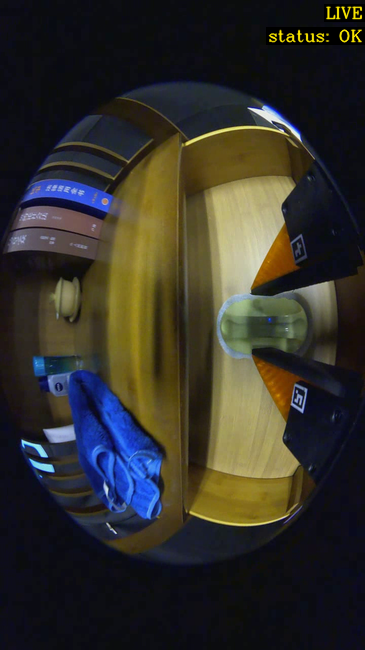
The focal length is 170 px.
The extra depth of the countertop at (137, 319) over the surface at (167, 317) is 2.1 cm.
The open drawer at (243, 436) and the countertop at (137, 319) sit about 22.1 cm from each other.
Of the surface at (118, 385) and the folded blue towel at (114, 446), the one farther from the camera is the surface at (118, 385).
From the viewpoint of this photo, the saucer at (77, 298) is 23.0 cm away.
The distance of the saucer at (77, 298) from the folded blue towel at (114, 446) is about 25.1 cm.
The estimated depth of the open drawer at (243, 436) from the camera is 18.2 cm.
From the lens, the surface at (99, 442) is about 9.4 cm away.
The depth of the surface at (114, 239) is 16.6 cm.
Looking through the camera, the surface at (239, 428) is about 18.8 cm away.
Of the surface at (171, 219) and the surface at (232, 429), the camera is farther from the surface at (232, 429).
